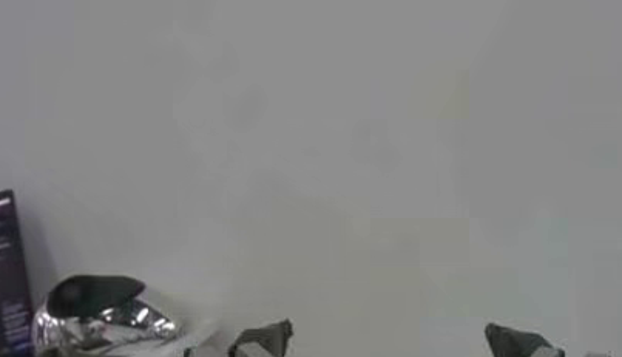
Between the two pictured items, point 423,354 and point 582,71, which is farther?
point 423,354

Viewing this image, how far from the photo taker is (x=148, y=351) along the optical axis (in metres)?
0.641

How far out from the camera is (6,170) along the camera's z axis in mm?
800

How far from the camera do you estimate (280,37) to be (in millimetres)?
706

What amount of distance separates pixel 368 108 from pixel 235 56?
0.197 m

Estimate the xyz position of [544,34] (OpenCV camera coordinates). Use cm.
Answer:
(29.9, -18.5, 63.0)

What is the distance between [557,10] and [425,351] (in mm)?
481

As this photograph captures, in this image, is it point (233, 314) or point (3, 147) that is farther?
point (3, 147)

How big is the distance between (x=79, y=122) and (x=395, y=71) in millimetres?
456

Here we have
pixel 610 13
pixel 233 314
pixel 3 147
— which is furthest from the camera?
pixel 3 147

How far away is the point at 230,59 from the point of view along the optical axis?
2.368 feet

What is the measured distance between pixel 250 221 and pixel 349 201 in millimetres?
142

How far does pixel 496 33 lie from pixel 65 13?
599mm

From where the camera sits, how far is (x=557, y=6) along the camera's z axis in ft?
2.052

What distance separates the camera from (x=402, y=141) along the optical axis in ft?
2.203

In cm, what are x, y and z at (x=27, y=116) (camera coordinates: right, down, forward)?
(-40.7, -8.7, 79.1)

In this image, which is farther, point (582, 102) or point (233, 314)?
point (233, 314)

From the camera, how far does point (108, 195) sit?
30.13 inches

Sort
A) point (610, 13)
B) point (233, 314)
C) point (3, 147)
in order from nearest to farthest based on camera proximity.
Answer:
point (610, 13)
point (233, 314)
point (3, 147)

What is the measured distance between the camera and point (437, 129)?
66.1 cm

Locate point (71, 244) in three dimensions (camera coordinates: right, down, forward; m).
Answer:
(-0.345, 0.098, 0.779)

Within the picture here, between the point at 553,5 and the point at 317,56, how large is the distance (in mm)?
313

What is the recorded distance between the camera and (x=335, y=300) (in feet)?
2.279
